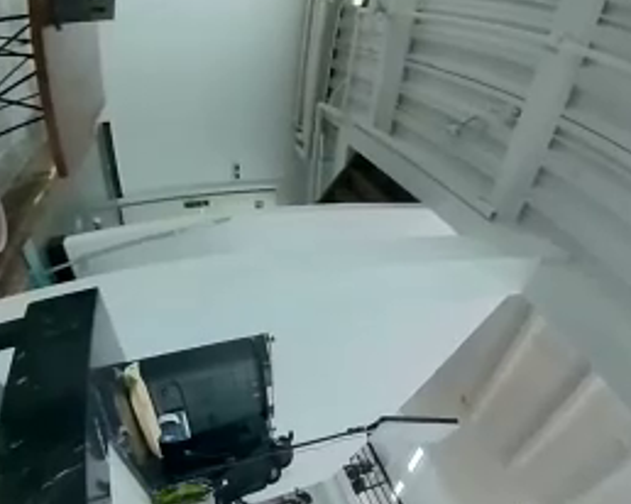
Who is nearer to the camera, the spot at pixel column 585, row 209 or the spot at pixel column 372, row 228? the spot at pixel column 585, row 209
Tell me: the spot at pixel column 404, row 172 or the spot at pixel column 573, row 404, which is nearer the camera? the spot at pixel column 404, row 172
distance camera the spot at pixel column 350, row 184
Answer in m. 4.02 m
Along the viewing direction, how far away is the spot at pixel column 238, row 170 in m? 5.25 m
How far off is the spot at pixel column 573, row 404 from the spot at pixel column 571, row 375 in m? 0.53 m
